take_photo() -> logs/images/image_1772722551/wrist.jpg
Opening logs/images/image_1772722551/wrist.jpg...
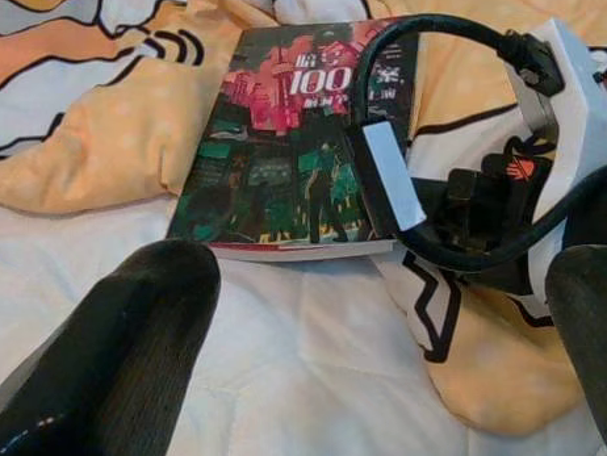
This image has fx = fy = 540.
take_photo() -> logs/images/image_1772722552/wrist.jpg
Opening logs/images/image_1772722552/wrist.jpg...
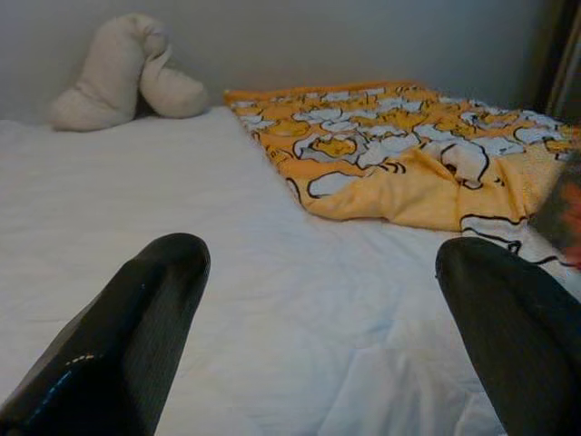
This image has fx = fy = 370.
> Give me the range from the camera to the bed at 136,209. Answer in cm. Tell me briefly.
The bed at 136,209 sits 61.3 centimeters from the camera.
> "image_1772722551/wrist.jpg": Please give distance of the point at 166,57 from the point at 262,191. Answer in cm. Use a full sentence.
distance from the point at 166,57 to the point at 262,191 is roughly 14.1 centimeters
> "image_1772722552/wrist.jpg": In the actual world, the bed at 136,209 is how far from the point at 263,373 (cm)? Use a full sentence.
Measured in 3D, the distance from the bed at 136,209 to the point at 263,373 is 39.8 centimeters.
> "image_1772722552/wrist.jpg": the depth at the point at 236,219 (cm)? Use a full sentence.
The camera sees the point at 236,219 at a depth of 57.2 centimeters.
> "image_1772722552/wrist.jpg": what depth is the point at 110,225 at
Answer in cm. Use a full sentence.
From where the picture was taken, the point at 110,225 is about 56.4 centimeters away.
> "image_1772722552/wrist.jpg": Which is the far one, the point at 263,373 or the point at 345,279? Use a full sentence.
In terms of distance to the camera, between the point at 263,373 and the point at 345,279 the larger belongs to the point at 345,279.
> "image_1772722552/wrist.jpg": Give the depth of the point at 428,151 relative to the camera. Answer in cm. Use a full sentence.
The estimated depth of the point at 428,151 from the camera is 64.3 centimeters.
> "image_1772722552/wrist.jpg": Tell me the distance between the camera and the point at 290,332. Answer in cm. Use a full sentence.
Along the camera's viewing axis, the point at 290,332 is 37.0 centimeters out.
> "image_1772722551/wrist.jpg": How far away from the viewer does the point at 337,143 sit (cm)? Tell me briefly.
The point at 337,143 sits 32.4 centimeters from the camera.
